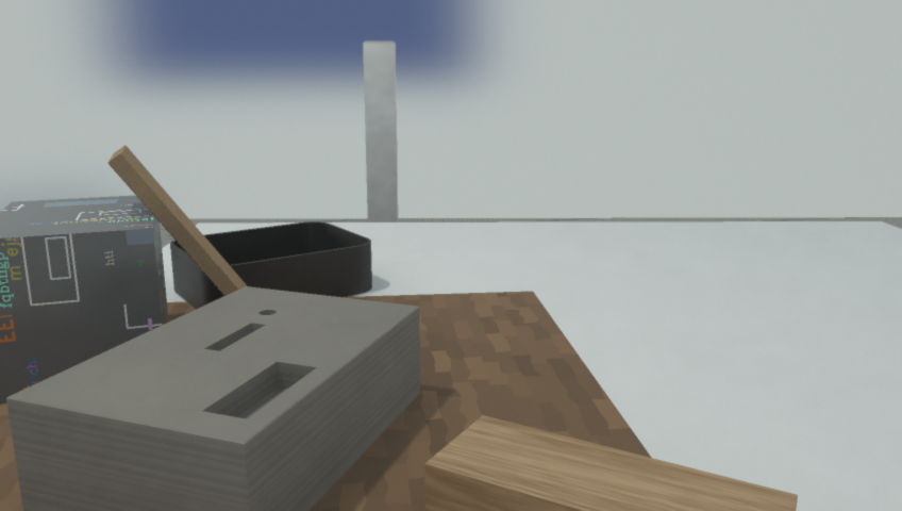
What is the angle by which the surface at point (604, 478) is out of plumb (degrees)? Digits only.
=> 90
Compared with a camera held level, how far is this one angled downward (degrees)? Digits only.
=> 14
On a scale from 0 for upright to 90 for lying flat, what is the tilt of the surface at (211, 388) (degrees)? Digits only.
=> 90
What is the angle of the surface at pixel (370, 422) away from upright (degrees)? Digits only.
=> 0
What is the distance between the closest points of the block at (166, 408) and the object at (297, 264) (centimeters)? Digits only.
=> 9.2
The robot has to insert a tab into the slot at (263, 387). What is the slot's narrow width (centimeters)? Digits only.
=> 1.9
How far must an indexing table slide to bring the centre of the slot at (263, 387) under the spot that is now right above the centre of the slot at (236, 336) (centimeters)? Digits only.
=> 6.2
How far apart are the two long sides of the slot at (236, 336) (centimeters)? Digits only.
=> 0.8
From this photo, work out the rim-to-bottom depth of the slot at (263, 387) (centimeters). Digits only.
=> 1.2
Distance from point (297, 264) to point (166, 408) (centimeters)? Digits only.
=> 26.9
